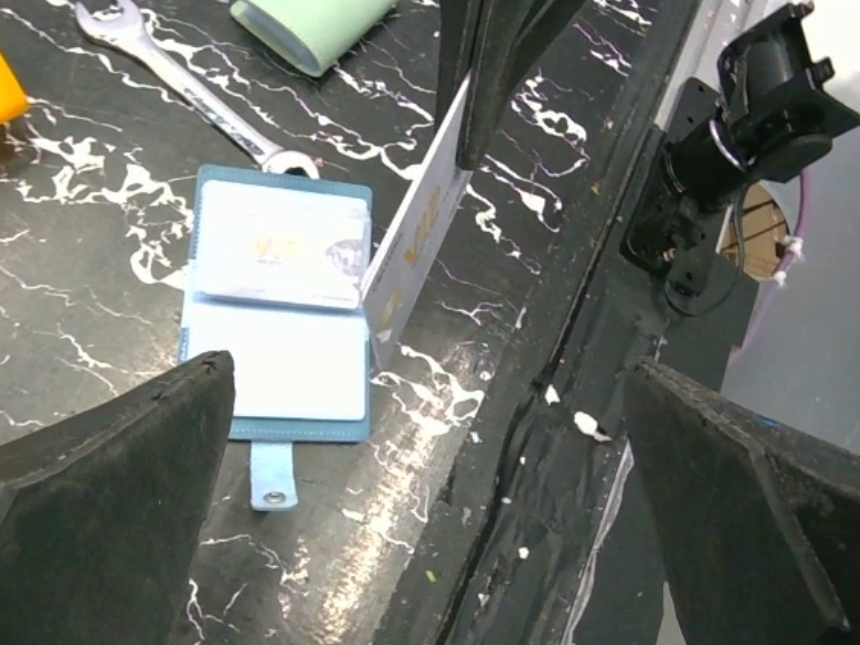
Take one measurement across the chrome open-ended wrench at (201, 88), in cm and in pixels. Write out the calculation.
True size: about 16.2 cm
Edges: (109, 18), (318, 177)
Apparent size = sqrt((318 - 109)^2 + (177 - 18)^2) = 263 px
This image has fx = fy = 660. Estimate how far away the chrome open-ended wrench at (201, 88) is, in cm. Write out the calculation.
Depth = focal length * true size / apparent size = 660 * 16.2 / 263 = 40.7 cm
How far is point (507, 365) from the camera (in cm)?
41.9
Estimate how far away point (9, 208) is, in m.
0.35
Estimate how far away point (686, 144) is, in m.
0.50
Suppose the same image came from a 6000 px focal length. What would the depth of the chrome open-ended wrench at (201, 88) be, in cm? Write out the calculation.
Depth = focal length * true size / apparent size = 6000 * 16.2 / 263 = 369.6 cm
